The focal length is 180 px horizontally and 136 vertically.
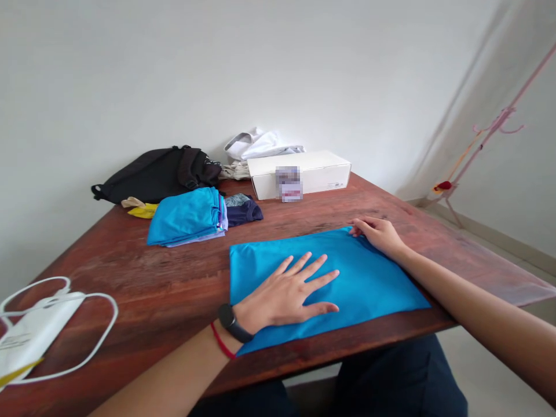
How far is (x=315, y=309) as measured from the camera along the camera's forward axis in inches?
11.17

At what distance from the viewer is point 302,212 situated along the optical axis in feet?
1.814

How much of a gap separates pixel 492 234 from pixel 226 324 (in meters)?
1.800

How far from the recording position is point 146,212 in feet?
2.006

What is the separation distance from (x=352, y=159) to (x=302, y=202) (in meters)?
0.826

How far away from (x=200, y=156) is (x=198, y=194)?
343mm

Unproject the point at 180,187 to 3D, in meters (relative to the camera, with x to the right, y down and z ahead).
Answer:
(-0.378, -0.107, 0.701)

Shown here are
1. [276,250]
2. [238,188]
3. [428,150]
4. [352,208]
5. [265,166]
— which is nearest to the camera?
[276,250]

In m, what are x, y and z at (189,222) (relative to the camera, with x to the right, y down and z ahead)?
(-0.229, 0.047, 0.471)

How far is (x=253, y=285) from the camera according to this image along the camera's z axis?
1.147 feet

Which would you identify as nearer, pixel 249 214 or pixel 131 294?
pixel 131 294

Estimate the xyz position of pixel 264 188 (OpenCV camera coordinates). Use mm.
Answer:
(-43, -85, 591)

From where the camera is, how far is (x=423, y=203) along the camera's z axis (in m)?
1.491

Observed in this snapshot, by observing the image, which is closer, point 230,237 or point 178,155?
point 230,237

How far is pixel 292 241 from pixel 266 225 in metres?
0.109

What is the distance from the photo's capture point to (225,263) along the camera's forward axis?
41.6cm

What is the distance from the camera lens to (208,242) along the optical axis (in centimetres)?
48.7

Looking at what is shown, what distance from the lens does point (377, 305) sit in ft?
0.958

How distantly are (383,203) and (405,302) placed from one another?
37.0 centimetres

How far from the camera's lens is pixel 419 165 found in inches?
49.51

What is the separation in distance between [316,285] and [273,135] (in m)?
0.872

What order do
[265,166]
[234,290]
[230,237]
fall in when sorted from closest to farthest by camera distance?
[234,290] → [230,237] → [265,166]

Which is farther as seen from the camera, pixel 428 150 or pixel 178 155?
pixel 428 150
